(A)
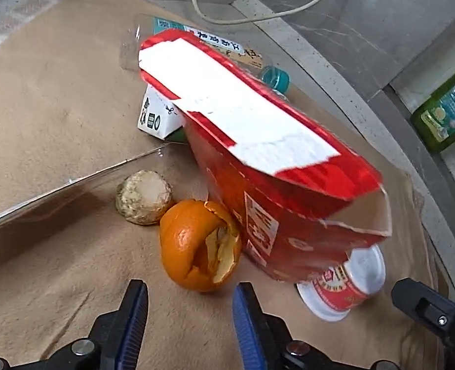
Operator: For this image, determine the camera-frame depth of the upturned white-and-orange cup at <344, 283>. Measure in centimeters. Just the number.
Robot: 19.4
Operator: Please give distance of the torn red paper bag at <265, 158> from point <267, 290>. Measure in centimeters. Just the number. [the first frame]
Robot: 16.5
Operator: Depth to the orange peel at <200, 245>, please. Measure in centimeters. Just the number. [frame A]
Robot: 15.3
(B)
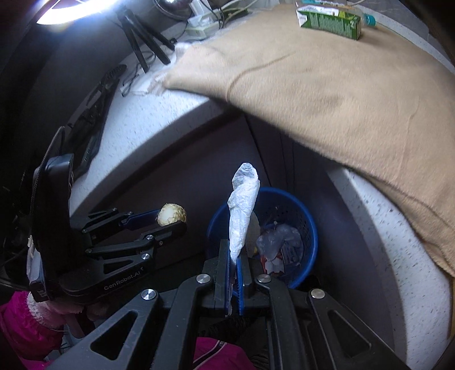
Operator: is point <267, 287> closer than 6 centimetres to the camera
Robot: No
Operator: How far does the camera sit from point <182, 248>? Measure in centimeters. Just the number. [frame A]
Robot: 14.9
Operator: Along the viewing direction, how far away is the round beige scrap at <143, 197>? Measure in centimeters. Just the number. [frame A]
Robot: 17.7
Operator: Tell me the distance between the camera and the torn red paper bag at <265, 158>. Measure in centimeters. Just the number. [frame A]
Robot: 6.6
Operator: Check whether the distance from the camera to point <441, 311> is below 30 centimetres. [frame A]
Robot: Yes
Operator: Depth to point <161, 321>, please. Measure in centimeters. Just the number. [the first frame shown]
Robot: 15.9
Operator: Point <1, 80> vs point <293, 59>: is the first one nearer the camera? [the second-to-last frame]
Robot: Yes
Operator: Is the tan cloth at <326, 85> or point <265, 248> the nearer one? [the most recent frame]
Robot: tan cloth at <326, 85>
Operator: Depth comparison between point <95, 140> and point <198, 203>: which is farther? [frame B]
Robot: point <198, 203>
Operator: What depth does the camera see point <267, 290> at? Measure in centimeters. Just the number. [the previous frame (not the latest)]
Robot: 20.8
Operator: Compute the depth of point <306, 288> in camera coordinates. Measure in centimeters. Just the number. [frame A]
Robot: 21.4
